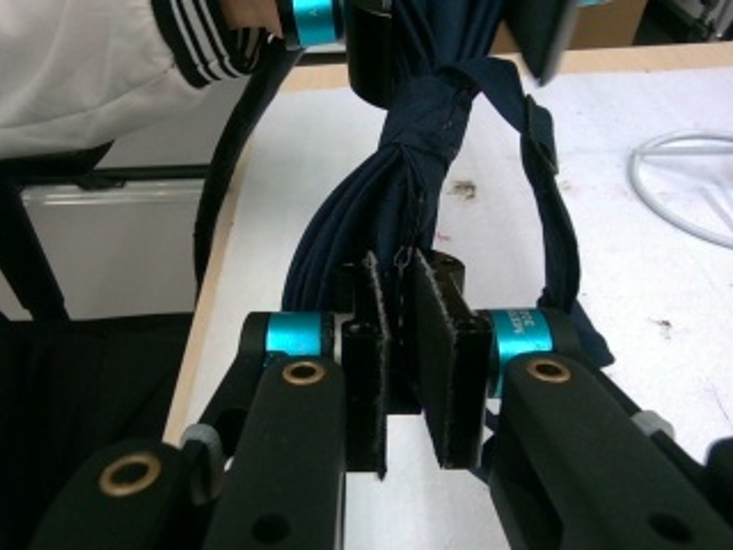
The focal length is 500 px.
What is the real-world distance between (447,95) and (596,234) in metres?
0.258

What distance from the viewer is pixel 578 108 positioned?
450 mm

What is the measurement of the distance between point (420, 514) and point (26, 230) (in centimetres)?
51.5

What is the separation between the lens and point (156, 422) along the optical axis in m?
0.390

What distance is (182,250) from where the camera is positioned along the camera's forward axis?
51.49 inches

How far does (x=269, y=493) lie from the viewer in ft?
0.163

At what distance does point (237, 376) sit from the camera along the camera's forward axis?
0.079 meters

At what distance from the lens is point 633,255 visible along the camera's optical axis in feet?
1.052

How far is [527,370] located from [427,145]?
0.196 feet

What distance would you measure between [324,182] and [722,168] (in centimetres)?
29.9

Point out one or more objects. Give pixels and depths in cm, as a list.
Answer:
- dark blue cloth [408, 193]: 11.2 cm

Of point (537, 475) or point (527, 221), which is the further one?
point (527, 221)

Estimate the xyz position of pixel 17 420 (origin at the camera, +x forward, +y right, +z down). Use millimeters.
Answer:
(364, -266, 111)

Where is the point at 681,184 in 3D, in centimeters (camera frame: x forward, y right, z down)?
(36.9, 22.8, -6.6)

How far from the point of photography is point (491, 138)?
420mm

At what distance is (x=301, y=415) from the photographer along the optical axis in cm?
6.1

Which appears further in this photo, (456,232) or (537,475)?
(456,232)

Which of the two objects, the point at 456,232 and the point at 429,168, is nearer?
the point at 429,168
